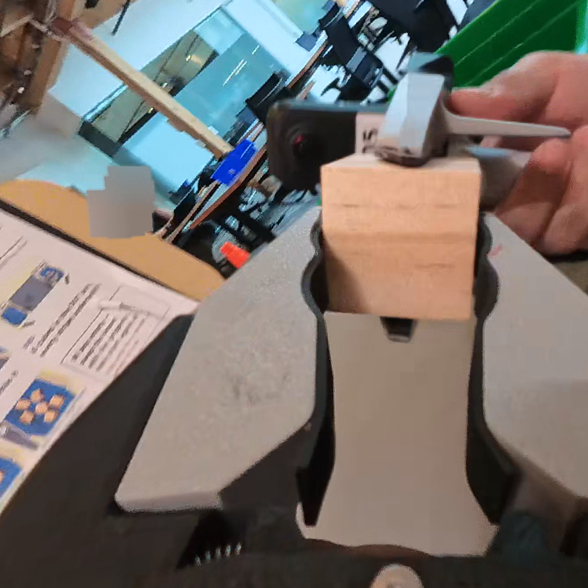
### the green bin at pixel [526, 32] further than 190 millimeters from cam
Yes

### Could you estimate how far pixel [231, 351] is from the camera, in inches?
3.5 inches

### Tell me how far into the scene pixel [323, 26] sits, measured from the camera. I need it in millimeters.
3664 millimeters

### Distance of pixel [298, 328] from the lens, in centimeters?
9.3 centimeters

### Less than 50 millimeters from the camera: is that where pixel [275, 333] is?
No

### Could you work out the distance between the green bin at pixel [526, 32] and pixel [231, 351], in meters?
0.541 meters

